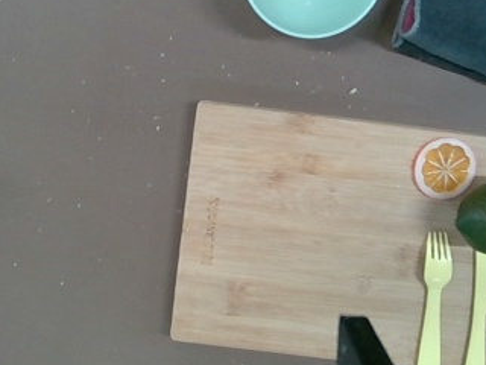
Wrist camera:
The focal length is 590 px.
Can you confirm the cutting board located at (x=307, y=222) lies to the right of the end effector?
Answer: Yep.
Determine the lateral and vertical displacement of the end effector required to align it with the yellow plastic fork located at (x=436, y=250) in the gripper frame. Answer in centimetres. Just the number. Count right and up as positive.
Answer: 22.6, -10.9
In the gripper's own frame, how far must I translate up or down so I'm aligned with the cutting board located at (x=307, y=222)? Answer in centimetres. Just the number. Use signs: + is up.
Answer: -8.5
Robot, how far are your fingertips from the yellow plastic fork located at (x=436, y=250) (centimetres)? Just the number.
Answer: 44.5
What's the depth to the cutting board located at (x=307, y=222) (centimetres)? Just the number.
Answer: 55.0
